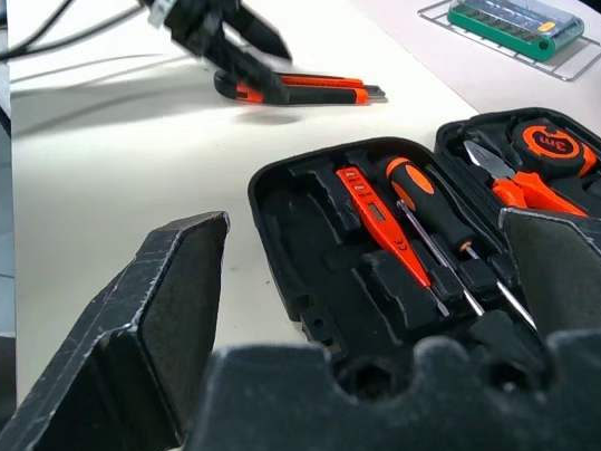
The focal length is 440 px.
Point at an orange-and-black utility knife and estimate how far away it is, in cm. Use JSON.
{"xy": [304, 88], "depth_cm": 38.5}
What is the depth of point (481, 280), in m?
0.249
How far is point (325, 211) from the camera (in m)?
0.290
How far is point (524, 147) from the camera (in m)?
0.337
